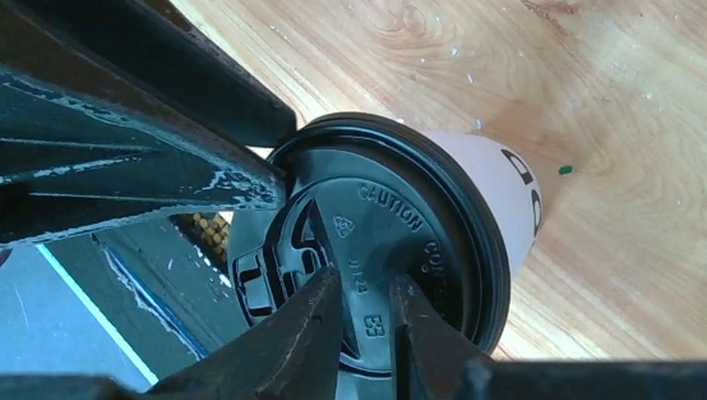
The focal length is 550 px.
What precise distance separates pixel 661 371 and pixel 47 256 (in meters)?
0.504

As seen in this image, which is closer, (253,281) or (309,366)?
(309,366)

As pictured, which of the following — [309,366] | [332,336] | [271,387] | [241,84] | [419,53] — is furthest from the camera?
[419,53]

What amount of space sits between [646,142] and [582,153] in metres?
0.025

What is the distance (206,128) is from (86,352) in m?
0.397

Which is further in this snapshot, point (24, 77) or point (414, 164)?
point (414, 164)

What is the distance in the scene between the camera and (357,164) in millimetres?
149

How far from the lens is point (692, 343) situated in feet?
0.710

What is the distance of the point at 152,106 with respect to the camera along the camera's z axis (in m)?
0.128

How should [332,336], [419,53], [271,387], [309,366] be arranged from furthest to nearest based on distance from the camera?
[419,53]
[332,336]
[309,366]
[271,387]

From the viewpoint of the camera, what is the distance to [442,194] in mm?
144

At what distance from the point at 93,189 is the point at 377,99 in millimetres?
157

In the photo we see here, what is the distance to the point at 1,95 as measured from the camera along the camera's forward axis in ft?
0.398

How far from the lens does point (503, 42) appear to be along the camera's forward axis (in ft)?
0.775

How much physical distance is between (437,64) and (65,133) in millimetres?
170

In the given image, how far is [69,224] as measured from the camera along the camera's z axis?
0.486ft

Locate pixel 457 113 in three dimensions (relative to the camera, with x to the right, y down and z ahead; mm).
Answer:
(49, -40, 253)

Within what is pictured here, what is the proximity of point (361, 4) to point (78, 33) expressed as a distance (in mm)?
157

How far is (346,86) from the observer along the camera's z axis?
28.3 cm

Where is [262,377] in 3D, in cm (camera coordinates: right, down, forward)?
(-1.3, 2.5, 7.7)

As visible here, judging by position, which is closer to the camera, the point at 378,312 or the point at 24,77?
the point at 24,77

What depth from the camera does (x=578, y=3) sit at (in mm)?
217

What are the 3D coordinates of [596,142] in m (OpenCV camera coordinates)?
(0.102, -0.024, 0.223)
